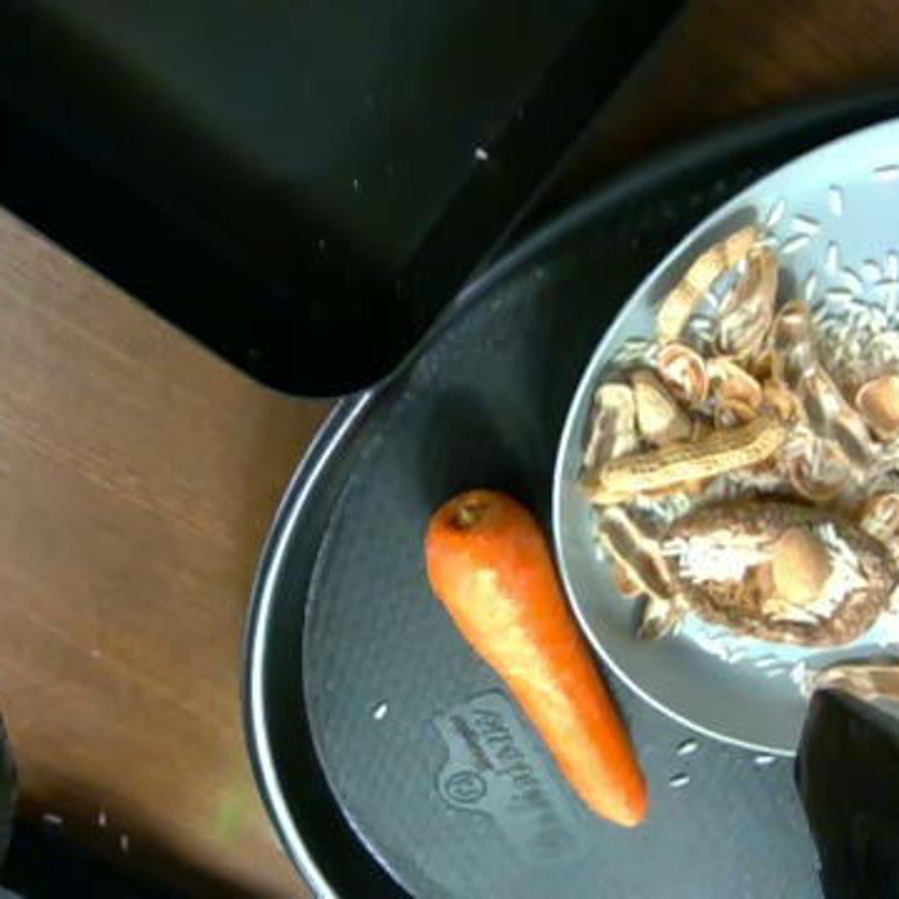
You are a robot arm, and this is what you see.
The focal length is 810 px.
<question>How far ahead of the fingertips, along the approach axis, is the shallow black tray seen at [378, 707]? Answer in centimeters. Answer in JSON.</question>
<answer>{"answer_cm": 13.3}</answer>
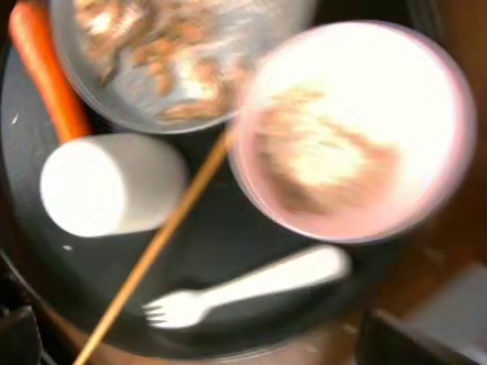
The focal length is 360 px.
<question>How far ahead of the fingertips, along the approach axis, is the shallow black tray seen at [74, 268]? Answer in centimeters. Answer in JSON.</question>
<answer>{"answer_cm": 18.9}</answer>
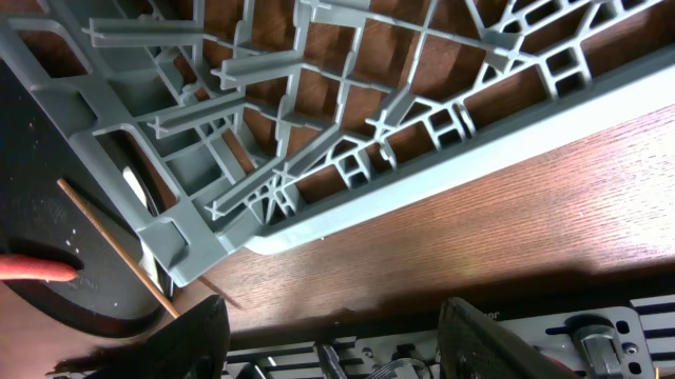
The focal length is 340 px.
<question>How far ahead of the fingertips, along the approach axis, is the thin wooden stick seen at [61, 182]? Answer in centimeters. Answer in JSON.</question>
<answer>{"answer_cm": 26.6}</answer>
